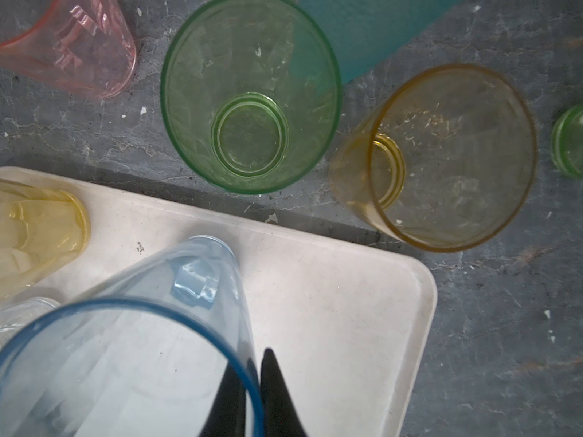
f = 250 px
(1) How far am I from the tall amber tumbler at column 1, row 231, measured at the fingertips? Report lengths in inches. Number only.
Solution: 5.5
